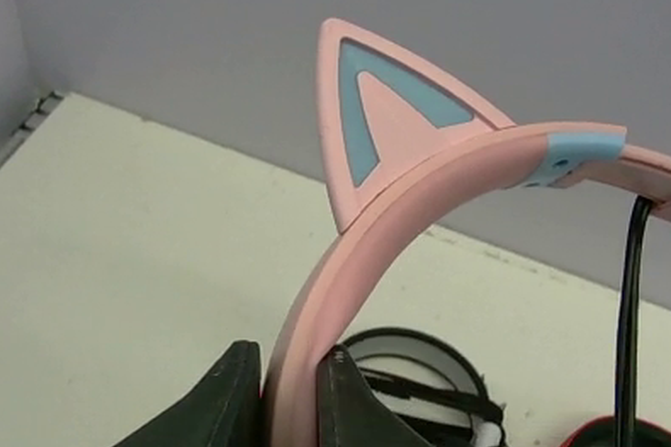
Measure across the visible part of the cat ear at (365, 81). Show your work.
Actual span: about 3.9 cm
Edge pixels: (327, 20), (417, 163)
Span in pixels = sqrt((417 - 327)^2 + (163 - 20)^2) = 169 px
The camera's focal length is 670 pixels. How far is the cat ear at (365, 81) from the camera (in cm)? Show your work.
Distance = focal length * actual span / span in pixels = 670 * 3.9 / 169 = 15.5 cm
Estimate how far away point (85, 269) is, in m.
0.594
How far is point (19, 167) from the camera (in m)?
0.648
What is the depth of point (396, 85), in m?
0.152
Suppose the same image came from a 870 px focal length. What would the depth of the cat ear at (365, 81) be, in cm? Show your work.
Distance = focal length * actual span / span in pixels = 870 * 3.9 / 169 = 20.1 cm
